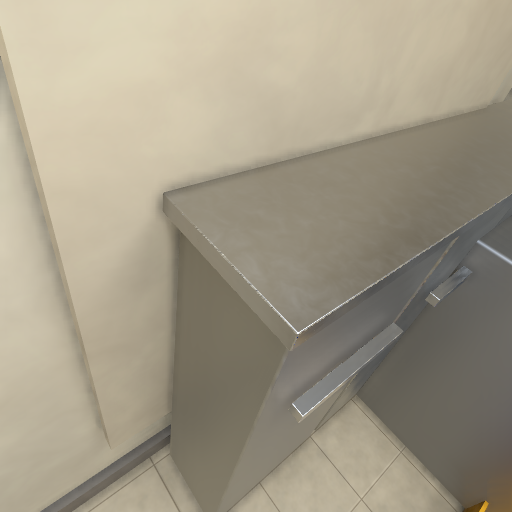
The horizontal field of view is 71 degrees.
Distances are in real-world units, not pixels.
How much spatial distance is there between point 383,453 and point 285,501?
75.6cm

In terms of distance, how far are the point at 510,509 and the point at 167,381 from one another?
204.4 centimetres

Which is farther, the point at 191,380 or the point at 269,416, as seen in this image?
the point at 191,380

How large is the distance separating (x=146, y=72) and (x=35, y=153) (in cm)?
24.6

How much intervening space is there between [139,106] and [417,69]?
1.040 m

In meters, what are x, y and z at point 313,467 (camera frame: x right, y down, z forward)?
(0.363, 1.336, 2.277)

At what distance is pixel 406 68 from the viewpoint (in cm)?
121.6

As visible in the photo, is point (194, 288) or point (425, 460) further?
point (425, 460)

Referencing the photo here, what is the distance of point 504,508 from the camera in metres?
2.029

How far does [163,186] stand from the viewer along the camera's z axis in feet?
2.829

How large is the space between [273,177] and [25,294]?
0.722 m

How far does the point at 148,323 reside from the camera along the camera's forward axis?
1.181 m

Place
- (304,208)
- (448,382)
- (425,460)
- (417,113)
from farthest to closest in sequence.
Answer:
(425,460)
(448,382)
(417,113)
(304,208)

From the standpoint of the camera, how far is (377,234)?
0.907 meters

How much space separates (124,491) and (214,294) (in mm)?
1722

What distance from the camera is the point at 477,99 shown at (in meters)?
1.802

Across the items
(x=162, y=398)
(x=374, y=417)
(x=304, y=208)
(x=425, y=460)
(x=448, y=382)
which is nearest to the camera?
(x=304, y=208)

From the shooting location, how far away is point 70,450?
5.207 ft

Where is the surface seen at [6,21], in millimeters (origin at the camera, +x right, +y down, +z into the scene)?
(-346, -325, 500)

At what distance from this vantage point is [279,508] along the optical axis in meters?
2.085

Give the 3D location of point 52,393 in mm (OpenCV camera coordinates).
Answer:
(-707, 478, 1252)

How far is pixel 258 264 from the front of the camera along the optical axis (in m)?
0.751

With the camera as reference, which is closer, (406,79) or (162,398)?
(406,79)
